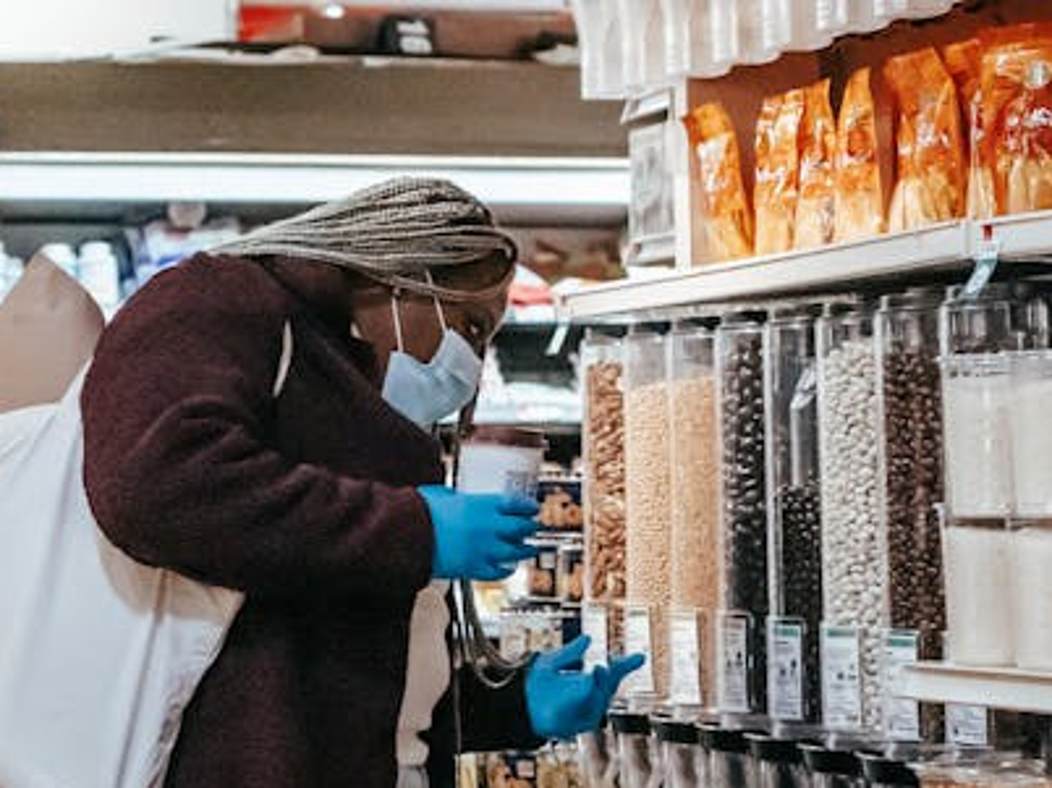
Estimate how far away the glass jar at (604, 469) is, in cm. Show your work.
Edges: (600, 333), (606, 606)
Actual size ≈ 38.8 cm
Size in the image = √((606 - 600)² + (606 - 333)²) = 273 px
Focal length ≈ 2560 px
Depth = focal length · actual size / size in the image = 2560 · 38.8 / 273 = 363.8 cm
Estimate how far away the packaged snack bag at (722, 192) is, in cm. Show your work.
Edges: (712, 101), (726, 261)
Actual size ≈ 22.2 cm
Size in the image = √((726 - 712)² + (261 - 101)²) = 161 px
Depth = focal length · actual size / size in the image = 2560 · 22.2 / 161 = 353.0 cm
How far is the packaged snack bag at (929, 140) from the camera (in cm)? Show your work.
Edges: (924, 49), (927, 226)
Actual size ≈ 21.5 cm
Size in the image = √((927 - 924)² + (226 - 49)²) = 177 px
Depth = focal length · actual size / size in the image = 2560 · 21.5 / 177 = 311.0 cm
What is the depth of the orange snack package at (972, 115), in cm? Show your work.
Edges: (963, 40), (974, 218)
Actual size ≈ 20.9 cm
Size in the image = √((974 - 963)² + (218 - 40)²) = 178 px
Depth = focal length · actual size / size in the image = 2560 · 20.9 / 178 = 300.6 cm
